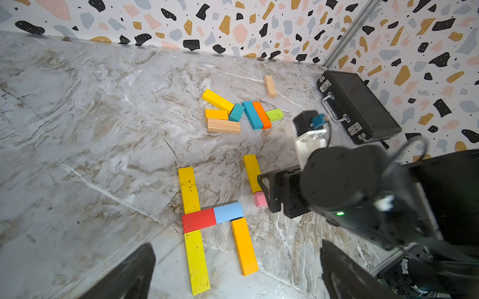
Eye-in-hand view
<question>How far must the end effector travel sideways and vertically to aim directly at the yellow block at (248,264) in inches? Digits only. Positive means right and up.</question>
<answer>(+0.9, -8.5)</answer>
<question>Say whether the arm needs to shift left or right to align with the light blue block at (230,212).</question>
<answer>left</answer>
<question>How far is the red block at (202,219) displaced sideways from the gripper fingers in inches? Digits only. Count right as positive.</question>
<answer>-2.5</answer>
<question>fingers to the pink block at (258,196) how far
Use inches. Digits only.</question>
<answer>11.2</answer>
